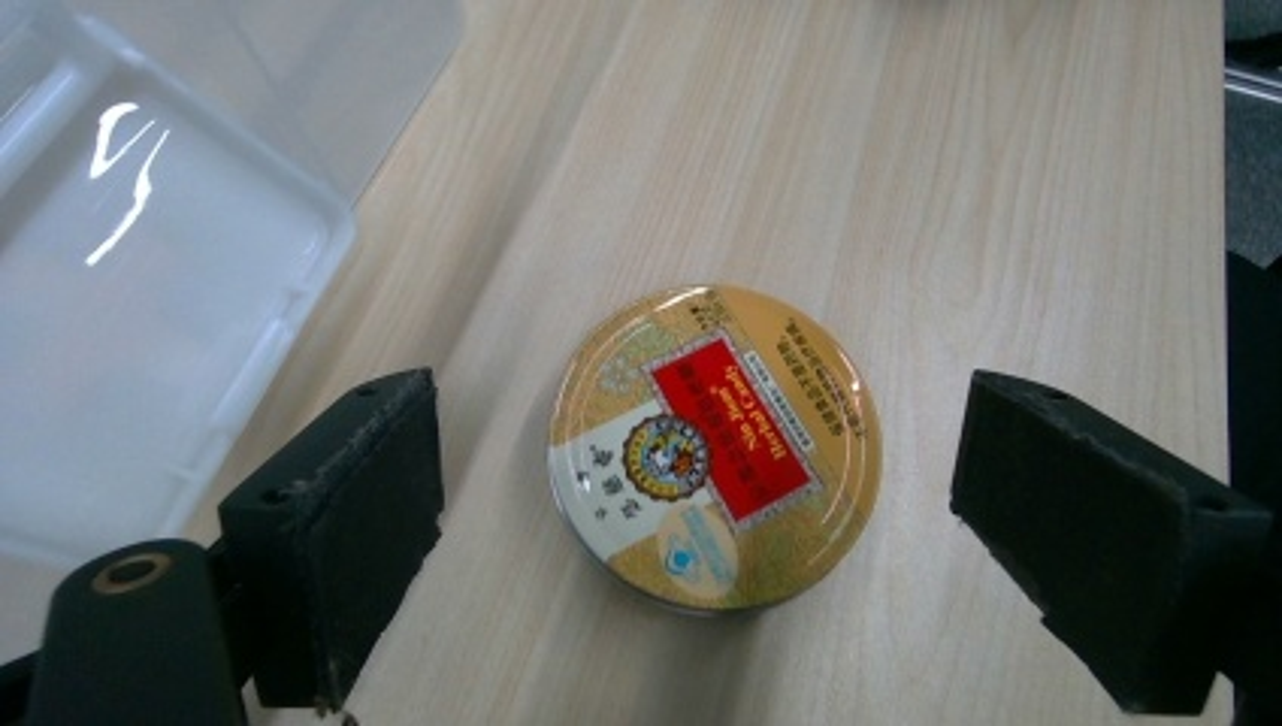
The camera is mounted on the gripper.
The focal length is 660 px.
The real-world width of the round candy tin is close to 6.8 cm.
